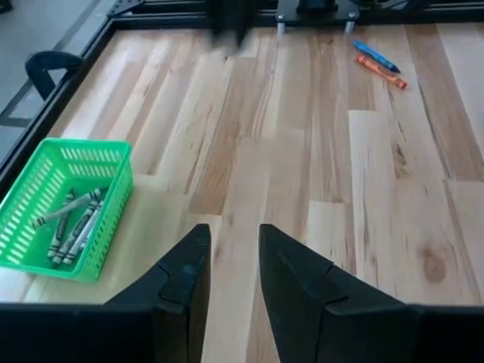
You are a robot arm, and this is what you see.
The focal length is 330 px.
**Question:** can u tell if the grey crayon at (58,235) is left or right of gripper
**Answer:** left

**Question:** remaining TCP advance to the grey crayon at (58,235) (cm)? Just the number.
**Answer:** 21.1

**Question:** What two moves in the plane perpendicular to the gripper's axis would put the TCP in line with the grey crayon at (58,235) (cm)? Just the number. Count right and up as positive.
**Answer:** (-17.0, -11.4)

